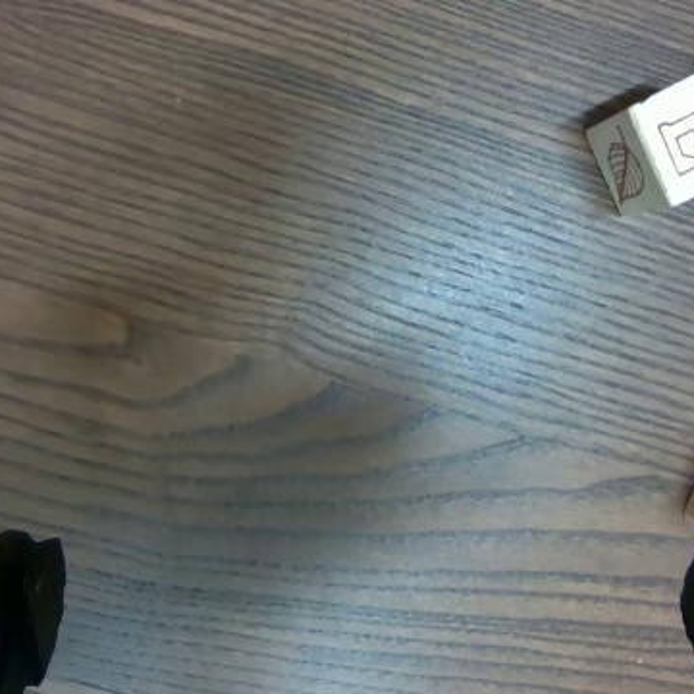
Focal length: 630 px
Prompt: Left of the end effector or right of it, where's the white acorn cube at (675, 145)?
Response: Right

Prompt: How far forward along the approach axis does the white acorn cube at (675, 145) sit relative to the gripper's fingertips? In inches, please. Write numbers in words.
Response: Four inches

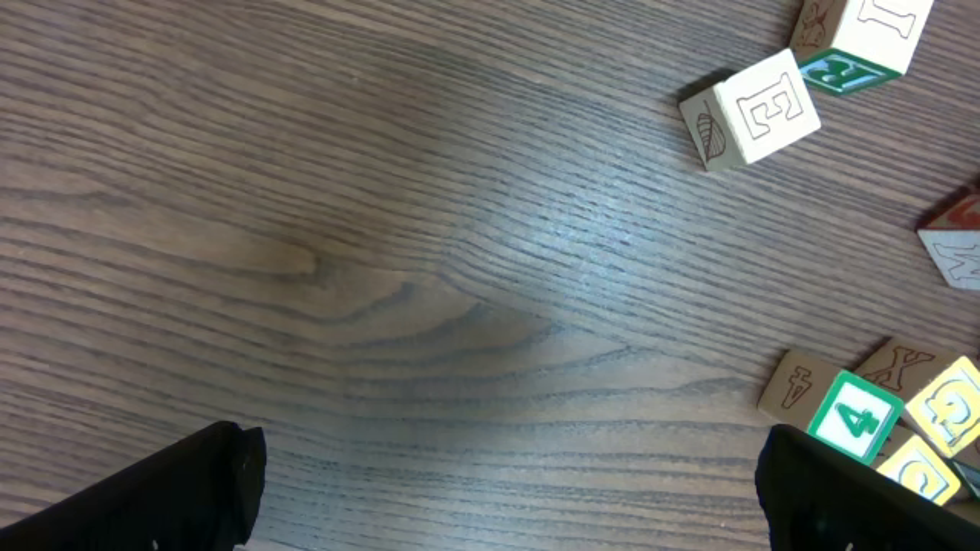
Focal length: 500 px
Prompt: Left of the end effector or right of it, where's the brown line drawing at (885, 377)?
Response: Right

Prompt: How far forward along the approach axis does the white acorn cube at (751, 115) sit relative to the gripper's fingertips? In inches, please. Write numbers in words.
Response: Four inches

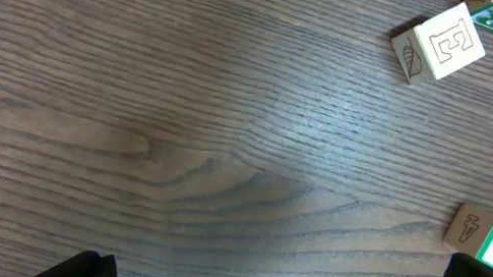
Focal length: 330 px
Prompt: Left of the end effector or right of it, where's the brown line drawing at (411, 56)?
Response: Right

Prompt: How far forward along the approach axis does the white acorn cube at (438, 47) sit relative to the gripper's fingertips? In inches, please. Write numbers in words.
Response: Four inches

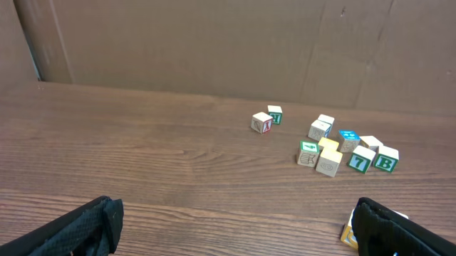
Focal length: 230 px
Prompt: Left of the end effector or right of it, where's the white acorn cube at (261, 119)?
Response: Right

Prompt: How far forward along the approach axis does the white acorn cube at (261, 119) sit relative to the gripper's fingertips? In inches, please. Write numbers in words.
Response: Fourteen inches

